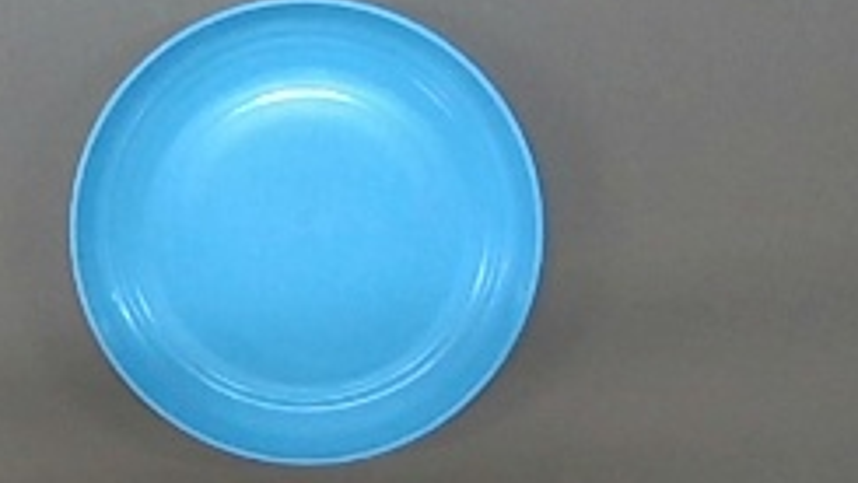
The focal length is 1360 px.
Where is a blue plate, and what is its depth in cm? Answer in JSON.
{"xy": [309, 232], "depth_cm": 58.1}
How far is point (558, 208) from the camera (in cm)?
58.8
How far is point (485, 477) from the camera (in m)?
0.601
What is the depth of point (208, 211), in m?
0.580
